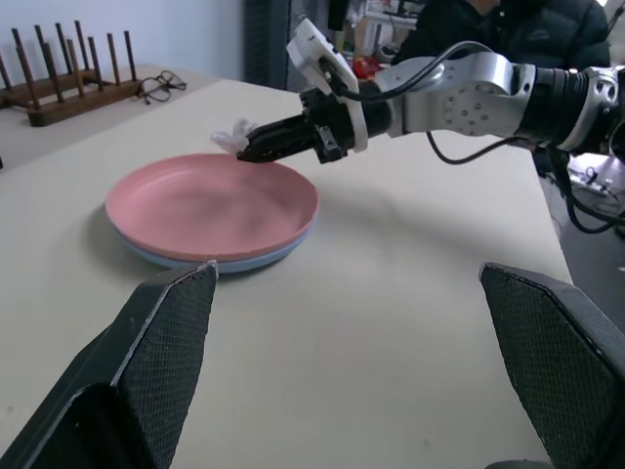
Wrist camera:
> What depth would a depth sensor at the camera report for the point at (131, 398) (centimeters)? Leave out the unit.
6.0
> How far would I have to move to get from the light blue plate located at (242, 265) to the point at (349, 86) in a straight line (centimeters)? Leave out the unit.
17.4
> How far into the scene is the light blue plate located at (242, 265), counting from the camera (centimeters)? Leave out the unit.
31.5
> depth from camera for the point at (603, 79)
(in centimeters) Leave out the unit.
31.4
> What is the depth value of the point at (136, 380) (centimeters)? Leave out the unit.
6.1
> How much distance separates the camera from the point at (124, 263) (centimeters)? Leave out the unit.
32.0
